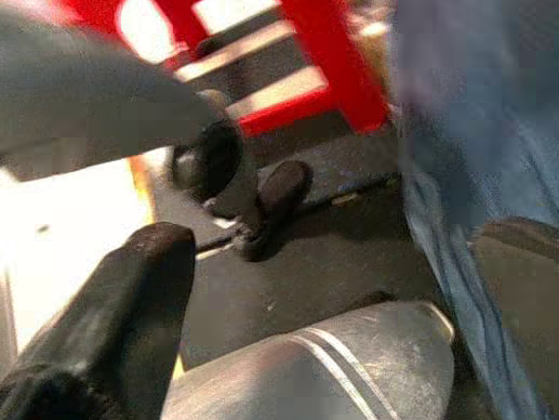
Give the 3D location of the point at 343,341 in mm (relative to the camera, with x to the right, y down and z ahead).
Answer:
(25, 52, 172)

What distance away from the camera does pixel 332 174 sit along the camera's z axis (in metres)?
0.714

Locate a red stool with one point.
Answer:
(273, 29)

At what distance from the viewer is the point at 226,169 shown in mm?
432

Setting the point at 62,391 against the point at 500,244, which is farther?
the point at 500,244

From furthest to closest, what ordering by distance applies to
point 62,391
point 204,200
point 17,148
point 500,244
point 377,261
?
point 377,261 → point 204,200 → point 17,148 → point 500,244 → point 62,391

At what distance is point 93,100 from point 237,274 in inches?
19.59

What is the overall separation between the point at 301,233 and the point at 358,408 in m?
0.575

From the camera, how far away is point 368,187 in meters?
0.684

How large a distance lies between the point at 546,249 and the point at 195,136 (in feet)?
1.080

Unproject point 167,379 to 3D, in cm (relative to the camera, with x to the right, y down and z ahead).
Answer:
(-1.9, 2.9, 7.5)

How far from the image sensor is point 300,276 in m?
0.698

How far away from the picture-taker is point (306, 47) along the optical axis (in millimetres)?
529

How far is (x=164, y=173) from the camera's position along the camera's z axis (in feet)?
1.363

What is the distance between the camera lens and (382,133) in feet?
2.276

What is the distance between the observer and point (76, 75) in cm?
25.8

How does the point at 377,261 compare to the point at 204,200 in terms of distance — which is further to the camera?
the point at 377,261

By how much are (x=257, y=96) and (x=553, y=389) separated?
29.97 inches
